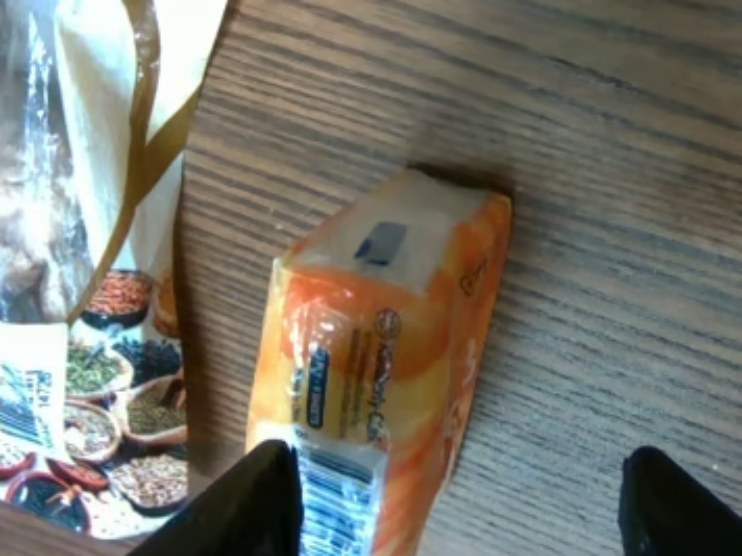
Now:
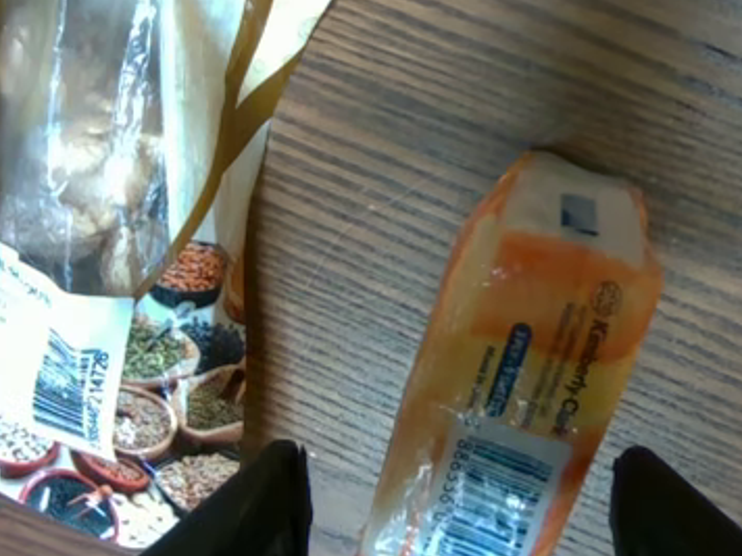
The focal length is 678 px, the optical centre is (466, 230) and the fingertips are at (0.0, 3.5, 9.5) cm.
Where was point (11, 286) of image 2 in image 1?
out of view
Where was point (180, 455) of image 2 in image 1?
[127, 457]
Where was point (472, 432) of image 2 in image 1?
[302, 441]
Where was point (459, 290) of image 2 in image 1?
[273, 321]
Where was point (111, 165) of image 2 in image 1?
[31, 208]
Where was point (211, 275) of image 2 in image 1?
[135, 299]
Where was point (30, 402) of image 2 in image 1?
out of view
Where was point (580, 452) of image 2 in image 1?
[397, 456]
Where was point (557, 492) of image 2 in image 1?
[384, 492]
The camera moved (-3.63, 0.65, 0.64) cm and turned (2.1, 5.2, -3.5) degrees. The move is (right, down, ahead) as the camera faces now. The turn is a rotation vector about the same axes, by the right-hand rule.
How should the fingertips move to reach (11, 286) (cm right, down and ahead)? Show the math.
Same point in image 1: out of view, so can't triangulate
Estimated depth ≈ 13.1 cm
Right of the camera = (x − centre x) × depth ÷ focal length = (11 − 466) × 13.1 ÷ 678 = -8.8 cm
Down from the camera = (y − centre y) × depth ÷ focal length = (286 − 230) × 13.1 ÷ 678 = 1.1 cm
From the fingertips = (right, down, depth) − fingertips = (-8.8, 1.1, 13.1) − (0.0, 3.5, 9.5) = (-8.8, -2.4, 3.6) cm
If I closed now, would that point be between the fingertips? no
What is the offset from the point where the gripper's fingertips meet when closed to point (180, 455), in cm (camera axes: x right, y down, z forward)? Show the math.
Same point in image 1: (127, 457)
Lens distortion: small
Without the rotation = (127, 457) rotated by (-2.1, -5.2, 3.5) degrees = (26, 473)
Shift in x = 26 − 180 = -154 px
Pixels from centre = 26 − 466 = -440 px
Depth = (focal length × move right − pixels from centre × move ahead) ÷ shift = (678 × (-3.63) − (-440) × 0.64) ÷ (-154) = (-2461.14 − (-281.6)) ÷ (-154) = -2179.54 ÷ (-154) = 14.2 cm
Right of the camera = (x − centre x) × depth ÷ focal length = (180 − 466) × 14.2 ÷ 678 = -6.0 cm
Down from the camera = (y − centre y) × depth ÷ focal length = (455 − 230) × 14.2 ÷ 678 = 4.7 cm
From the fingertips = (right, down, depth) − fingertips = (-6.0, 4.7, 14.2) − (0.0, 3.5, 9.5) = (-6.0, 1.2, 4.7) cm
If I closed now, would that point be between the fingertips? no
